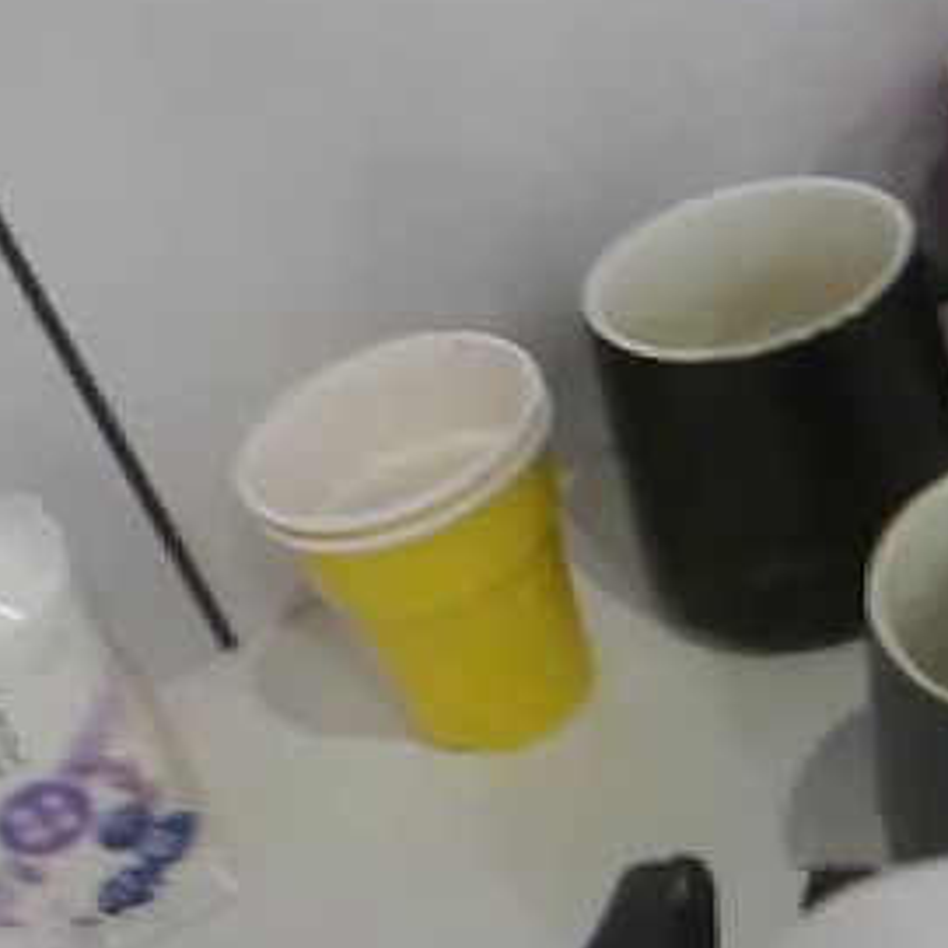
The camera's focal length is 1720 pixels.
Check whether the yellow paper cup at 453,582 measures more than 3.4 inches from side to side. True or false?
Answer:
False.
Measure the yellow paper cup at 453,582 for me, longest side.
Answer:
4.0 inches.
